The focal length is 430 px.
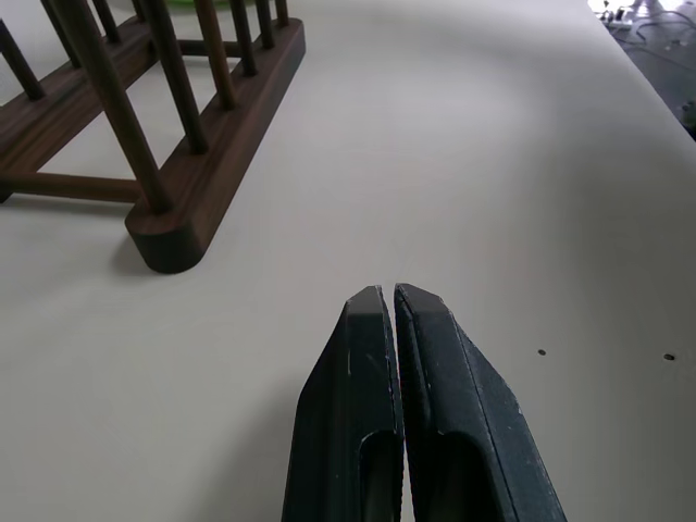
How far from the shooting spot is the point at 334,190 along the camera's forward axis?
195 mm

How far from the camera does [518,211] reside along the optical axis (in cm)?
18.2

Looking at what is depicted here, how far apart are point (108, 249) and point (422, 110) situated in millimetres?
175

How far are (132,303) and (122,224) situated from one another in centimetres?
4.7

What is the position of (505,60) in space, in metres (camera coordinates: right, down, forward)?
(0.106, -0.135, 0.285)

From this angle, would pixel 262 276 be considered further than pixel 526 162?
No

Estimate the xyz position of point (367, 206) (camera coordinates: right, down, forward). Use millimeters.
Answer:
(9, -24, 187)

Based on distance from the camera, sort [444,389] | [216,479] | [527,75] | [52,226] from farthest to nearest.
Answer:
[527,75]
[52,226]
[216,479]
[444,389]

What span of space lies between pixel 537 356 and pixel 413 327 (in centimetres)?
7.6

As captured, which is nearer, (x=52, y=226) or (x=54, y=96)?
(x=52, y=226)

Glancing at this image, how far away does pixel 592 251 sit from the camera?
0.165 metres

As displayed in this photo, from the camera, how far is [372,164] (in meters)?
0.207

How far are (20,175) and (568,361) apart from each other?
23.7 centimetres

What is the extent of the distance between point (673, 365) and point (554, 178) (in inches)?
3.80

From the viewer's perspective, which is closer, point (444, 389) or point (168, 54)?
point (444, 389)

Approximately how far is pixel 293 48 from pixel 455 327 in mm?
246

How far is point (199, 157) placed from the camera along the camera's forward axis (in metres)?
0.183

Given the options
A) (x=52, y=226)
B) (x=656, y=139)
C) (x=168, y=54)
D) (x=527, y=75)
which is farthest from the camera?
(x=527, y=75)

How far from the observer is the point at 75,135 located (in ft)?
0.766

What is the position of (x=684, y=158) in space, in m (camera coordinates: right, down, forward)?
(0.164, -0.050, 0.205)

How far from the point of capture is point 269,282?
0.159 metres

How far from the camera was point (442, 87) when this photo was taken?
260 mm

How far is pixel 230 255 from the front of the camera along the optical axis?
169mm
